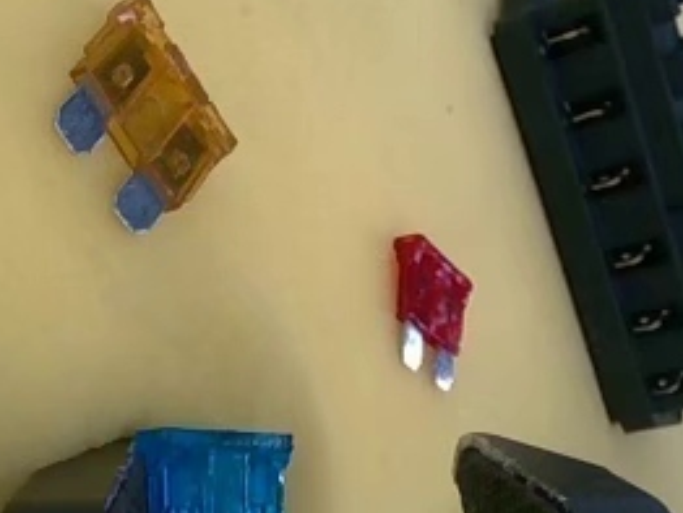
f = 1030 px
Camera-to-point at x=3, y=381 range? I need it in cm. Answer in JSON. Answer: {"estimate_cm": 8.2}
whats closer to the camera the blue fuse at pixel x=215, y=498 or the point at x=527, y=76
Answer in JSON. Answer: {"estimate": "blue fuse at pixel x=215, y=498"}
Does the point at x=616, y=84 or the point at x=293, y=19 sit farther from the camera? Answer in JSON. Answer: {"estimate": "point at x=616, y=84"}
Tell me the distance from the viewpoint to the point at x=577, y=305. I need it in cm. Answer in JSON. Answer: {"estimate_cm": 22.7}
